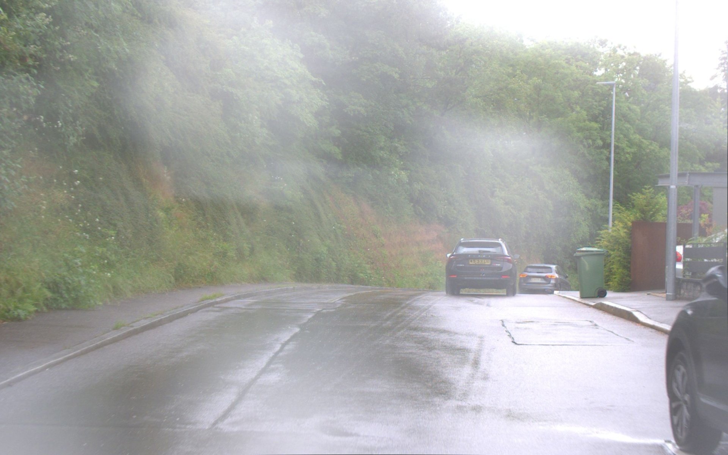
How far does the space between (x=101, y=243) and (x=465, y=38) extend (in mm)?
50340

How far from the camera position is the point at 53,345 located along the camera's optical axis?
1399cm

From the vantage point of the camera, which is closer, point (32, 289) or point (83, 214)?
point (32, 289)

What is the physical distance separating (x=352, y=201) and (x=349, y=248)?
576 cm

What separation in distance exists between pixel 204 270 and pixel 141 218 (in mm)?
3354

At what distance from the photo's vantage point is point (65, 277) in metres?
18.6

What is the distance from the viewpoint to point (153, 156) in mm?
29333

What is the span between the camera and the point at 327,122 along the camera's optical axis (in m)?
48.4

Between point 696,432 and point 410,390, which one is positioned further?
point 410,390

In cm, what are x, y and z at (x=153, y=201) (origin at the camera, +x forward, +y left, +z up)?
(2701, 432, 44)

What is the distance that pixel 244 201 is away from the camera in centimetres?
3654

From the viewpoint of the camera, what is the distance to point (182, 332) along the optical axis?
56.5 ft

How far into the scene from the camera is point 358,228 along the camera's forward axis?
5500cm

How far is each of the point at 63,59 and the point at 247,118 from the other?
19.6 meters

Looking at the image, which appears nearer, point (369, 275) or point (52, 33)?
point (52, 33)

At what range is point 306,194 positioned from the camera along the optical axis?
4618 centimetres

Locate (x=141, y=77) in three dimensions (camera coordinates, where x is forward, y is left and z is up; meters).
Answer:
(25.48, 4.32, 2.82)

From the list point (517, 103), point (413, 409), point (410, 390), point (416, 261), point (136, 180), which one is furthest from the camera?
point (517, 103)

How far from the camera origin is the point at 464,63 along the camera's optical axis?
243 feet

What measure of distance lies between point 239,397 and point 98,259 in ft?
37.8

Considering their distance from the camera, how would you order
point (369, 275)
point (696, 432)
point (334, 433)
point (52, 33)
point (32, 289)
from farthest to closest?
point (369, 275)
point (52, 33)
point (32, 289)
point (334, 433)
point (696, 432)

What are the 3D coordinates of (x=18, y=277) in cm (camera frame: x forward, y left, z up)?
(1665, 439, -69)

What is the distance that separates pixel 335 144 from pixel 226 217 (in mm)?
19980
